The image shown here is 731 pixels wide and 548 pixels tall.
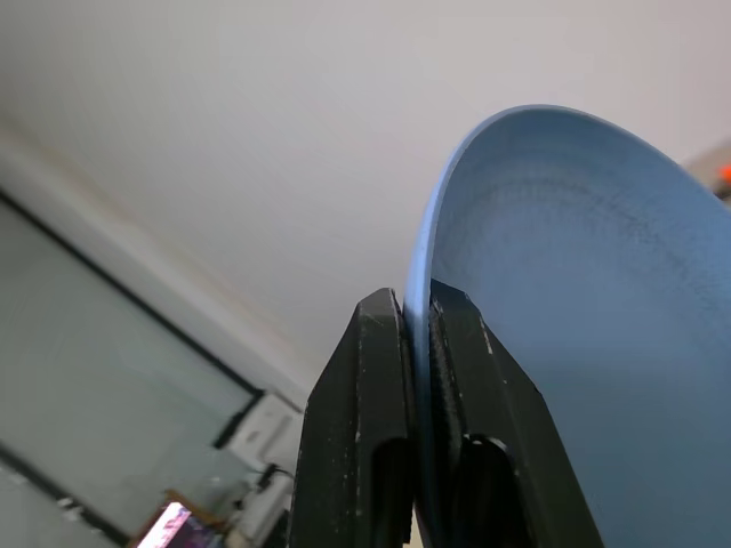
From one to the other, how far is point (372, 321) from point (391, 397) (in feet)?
0.051

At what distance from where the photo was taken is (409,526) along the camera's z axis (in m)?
0.062

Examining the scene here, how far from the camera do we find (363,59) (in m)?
0.782

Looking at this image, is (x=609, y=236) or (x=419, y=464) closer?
(x=419, y=464)

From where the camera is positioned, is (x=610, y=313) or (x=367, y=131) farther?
(x=367, y=131)

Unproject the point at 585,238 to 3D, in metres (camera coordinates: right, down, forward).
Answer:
(0.083, -0.013, 0.165)

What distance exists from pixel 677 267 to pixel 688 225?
0.017 meters

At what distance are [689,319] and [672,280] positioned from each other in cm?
1.7

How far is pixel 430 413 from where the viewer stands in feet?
0.223

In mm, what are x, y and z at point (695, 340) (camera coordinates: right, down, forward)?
(132, 27, 176)

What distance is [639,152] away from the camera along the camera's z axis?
16.1 centimetres

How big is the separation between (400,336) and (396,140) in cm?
80.0

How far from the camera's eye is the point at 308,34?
0.792m

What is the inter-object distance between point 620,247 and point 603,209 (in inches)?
0.68

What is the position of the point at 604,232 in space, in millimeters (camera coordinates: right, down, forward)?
(93, -16, 170)

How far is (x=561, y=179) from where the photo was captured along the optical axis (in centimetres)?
15.6

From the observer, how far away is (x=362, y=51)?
2.548 feet

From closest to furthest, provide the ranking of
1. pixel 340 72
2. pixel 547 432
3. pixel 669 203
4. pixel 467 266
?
pixel 547 432, pixel 467 266, pixel 669 203, pixel 340 72

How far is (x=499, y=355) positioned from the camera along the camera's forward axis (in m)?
0.069

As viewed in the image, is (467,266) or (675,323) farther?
(675,323)

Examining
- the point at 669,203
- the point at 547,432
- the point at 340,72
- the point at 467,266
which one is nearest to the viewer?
the point at 547,432

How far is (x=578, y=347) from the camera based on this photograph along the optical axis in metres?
0.150
